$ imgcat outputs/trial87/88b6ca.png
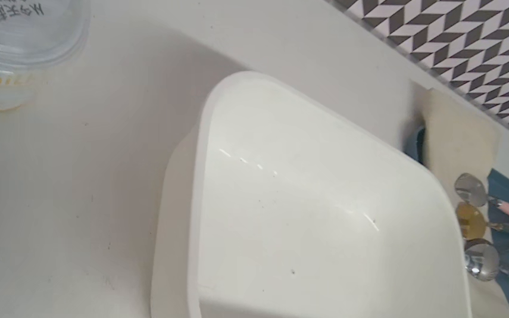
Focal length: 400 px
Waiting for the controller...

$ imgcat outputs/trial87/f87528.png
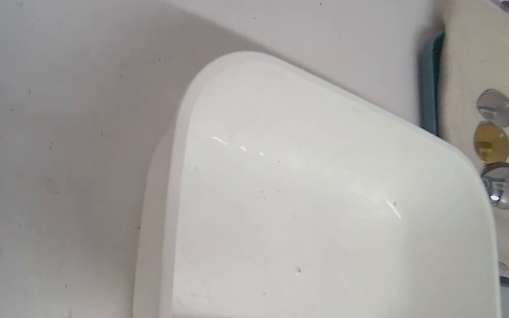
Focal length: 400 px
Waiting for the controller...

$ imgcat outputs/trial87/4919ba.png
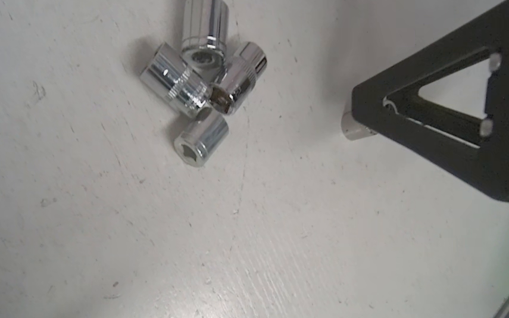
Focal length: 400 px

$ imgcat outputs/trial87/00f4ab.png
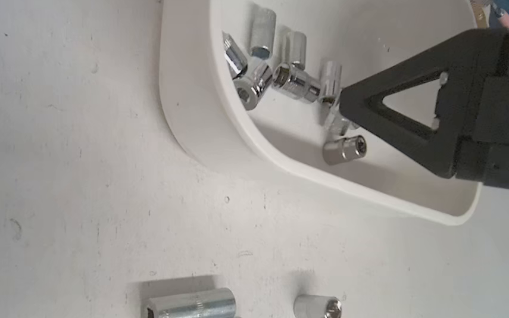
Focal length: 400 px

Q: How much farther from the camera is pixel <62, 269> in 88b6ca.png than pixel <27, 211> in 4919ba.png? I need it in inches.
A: 2.4 in
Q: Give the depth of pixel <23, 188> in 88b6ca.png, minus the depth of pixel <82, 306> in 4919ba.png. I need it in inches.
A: 2.2 in
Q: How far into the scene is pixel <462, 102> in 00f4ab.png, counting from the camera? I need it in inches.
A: About 8.7 in
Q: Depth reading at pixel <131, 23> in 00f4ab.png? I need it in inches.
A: About 8.2 in
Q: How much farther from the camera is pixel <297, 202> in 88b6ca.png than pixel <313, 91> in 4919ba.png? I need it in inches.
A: 4.3 in
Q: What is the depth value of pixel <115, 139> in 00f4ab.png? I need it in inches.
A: About 7.5 in
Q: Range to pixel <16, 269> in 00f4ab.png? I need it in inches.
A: About 5.8 in
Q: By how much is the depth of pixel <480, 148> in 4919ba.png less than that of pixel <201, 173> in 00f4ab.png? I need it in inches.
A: 2.2 in
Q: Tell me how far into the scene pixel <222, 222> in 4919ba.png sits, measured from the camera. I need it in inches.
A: About 7.1 in
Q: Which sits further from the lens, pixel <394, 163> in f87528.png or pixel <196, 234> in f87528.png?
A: Pixel <394, 163> in f87528.png
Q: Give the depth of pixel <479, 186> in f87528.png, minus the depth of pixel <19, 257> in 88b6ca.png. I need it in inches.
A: 4.7 in
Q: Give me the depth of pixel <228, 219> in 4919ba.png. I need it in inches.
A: About 7.2 in
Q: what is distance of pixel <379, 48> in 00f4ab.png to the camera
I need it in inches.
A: About 14.5 in
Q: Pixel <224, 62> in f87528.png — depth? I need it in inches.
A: About 7.4 in
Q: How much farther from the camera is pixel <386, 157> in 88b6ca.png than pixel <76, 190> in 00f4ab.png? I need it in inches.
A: 6.4 in
